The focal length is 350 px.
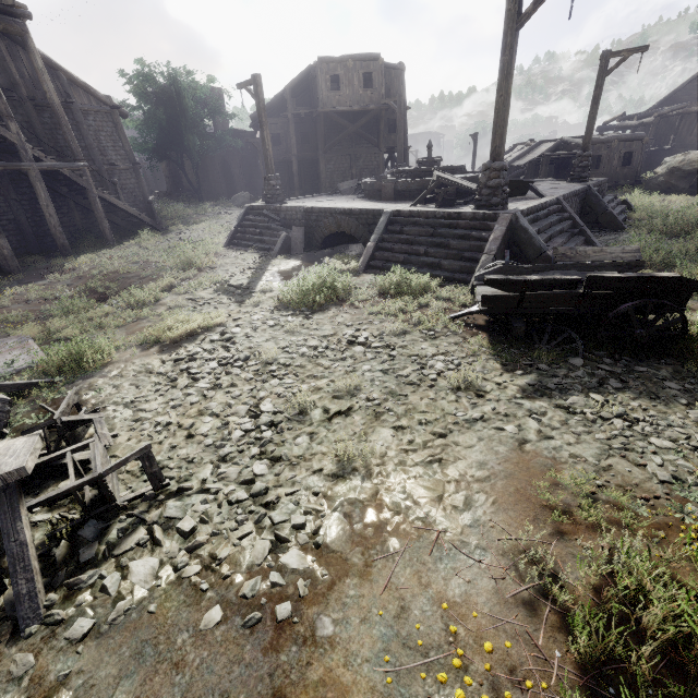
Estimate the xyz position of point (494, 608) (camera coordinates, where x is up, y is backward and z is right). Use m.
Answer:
(-1.92, -2.58, 1.08)

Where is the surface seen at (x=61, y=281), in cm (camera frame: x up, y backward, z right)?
(259, -1345, -1108)

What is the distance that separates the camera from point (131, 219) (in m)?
20.8

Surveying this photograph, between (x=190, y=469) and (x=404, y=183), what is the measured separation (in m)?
13.0

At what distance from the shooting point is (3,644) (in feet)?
8.48

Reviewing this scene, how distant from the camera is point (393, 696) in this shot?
2.19m

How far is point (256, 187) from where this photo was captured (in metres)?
40.7

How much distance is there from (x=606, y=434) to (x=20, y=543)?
5.84m

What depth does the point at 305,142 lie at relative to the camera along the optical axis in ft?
112

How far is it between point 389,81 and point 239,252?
22.4 metres

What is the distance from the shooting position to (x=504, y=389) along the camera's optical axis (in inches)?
195

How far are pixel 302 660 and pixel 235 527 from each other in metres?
1.24

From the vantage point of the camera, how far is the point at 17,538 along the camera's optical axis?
9.35 feet

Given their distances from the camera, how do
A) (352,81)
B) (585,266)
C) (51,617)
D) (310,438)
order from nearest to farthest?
(51,617), (310,438), (585,266), (352,81)

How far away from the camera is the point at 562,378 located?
507cm

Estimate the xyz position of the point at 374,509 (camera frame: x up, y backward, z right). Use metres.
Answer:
(-1.56, -3.38, 0.25)

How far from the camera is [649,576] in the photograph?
2555 mm

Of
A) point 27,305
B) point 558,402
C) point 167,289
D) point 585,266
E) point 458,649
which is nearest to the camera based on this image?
point 458,649

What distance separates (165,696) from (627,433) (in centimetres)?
487

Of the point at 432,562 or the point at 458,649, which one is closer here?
the point at 458,649

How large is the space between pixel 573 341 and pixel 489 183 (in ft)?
18.3

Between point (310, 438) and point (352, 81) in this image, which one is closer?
point (310, 438)

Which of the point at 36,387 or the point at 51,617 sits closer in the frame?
the point at 51,617
